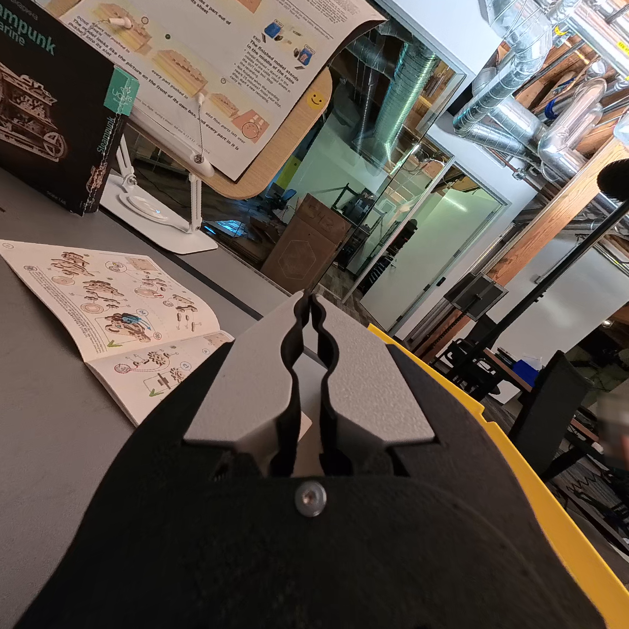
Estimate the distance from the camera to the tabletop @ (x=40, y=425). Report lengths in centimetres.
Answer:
14.8
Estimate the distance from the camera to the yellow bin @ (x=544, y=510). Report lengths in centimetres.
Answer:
25.1
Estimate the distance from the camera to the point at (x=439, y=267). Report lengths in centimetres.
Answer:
397.9
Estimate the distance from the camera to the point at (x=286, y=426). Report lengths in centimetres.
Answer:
7.2
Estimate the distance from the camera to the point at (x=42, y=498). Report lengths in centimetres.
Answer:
12.7
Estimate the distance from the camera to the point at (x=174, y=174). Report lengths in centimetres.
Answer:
396.6
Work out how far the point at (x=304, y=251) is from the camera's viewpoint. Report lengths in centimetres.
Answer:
275.3
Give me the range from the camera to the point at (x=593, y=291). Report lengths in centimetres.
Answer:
424.4
